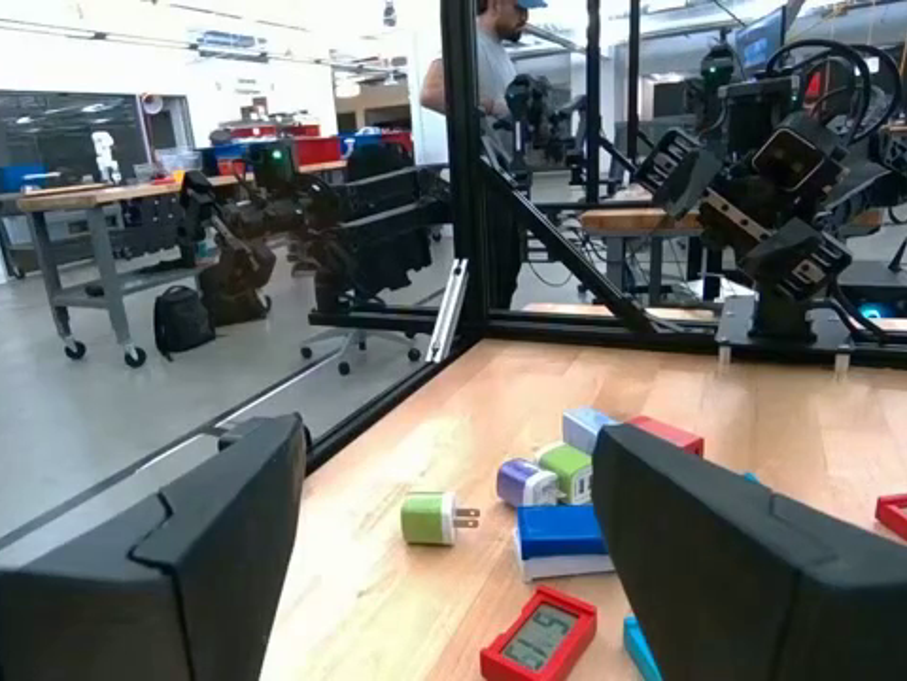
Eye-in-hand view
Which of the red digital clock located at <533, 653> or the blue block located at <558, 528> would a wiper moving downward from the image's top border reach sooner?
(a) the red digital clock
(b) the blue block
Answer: b
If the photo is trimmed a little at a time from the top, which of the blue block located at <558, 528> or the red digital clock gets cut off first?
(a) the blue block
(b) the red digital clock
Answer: a
